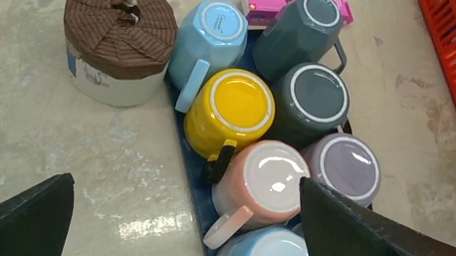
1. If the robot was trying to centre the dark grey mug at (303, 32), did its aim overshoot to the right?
No
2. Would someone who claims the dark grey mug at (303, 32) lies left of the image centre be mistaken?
Yes
